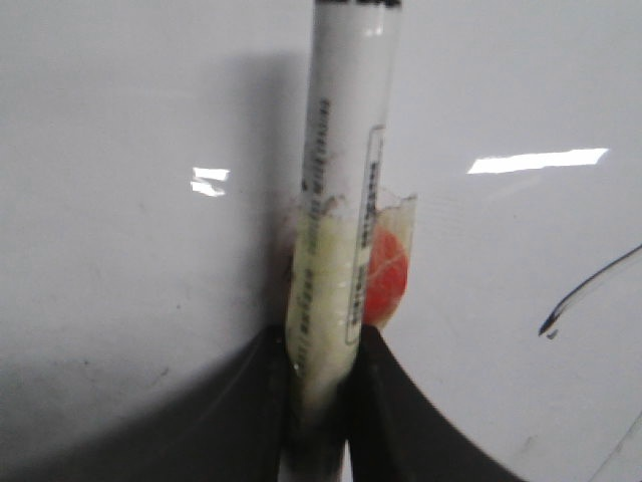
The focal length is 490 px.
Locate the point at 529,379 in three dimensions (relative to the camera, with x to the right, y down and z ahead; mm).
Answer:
(54, 41, 131)

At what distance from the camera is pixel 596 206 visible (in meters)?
0.127

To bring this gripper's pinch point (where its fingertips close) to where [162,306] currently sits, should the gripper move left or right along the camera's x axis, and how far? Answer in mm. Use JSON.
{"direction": "left", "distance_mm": 32}

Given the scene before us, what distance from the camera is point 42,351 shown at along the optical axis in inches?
3.81

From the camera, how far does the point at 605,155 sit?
124 millimetres

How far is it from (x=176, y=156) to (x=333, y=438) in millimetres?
61

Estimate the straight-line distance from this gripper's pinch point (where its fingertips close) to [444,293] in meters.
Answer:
0.034

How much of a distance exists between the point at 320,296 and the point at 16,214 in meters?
0.056

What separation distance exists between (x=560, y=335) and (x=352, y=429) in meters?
0.067

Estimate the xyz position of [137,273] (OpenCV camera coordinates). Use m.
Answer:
(-0.036, 0.010, 0.098)

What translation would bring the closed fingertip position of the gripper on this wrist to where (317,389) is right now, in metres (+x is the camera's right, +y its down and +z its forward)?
(0.000, -0.003, -0.027)

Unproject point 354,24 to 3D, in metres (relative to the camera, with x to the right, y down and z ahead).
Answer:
(0.005, -0.028, 0.070)

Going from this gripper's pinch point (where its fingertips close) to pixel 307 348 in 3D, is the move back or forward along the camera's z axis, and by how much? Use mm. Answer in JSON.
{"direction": "back", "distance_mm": 29}

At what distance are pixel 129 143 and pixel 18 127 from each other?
0.69 inches

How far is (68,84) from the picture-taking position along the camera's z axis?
0.086 metres

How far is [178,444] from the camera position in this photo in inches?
2.69

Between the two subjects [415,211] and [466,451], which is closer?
[466,451]

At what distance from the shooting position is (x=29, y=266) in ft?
0.301

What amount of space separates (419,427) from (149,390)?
6.0 centimetres

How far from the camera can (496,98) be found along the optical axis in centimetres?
11.0

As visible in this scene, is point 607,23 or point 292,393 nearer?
point 292,393

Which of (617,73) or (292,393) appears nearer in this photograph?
(292,393)

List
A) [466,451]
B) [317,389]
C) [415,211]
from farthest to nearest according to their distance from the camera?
[415,211], [317,389], [466,451]

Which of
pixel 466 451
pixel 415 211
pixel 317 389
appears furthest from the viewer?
pixel 415 211

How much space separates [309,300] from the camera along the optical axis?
0.085 meters

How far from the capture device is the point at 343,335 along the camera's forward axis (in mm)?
87

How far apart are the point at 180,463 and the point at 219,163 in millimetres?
54
